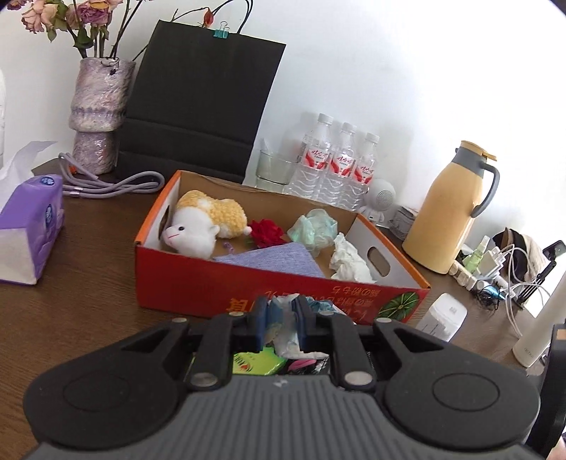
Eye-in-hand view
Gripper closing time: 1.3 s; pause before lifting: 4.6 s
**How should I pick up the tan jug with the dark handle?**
Hold it by the handle, keeping it upright

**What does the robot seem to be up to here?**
It seems to be moving crumpled, tissue-like items into or out of a box on the table.

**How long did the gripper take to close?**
1.3 s

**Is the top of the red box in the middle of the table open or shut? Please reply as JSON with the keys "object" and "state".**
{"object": "red box", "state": "open"}

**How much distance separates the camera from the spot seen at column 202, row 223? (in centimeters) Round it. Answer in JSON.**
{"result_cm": 31}

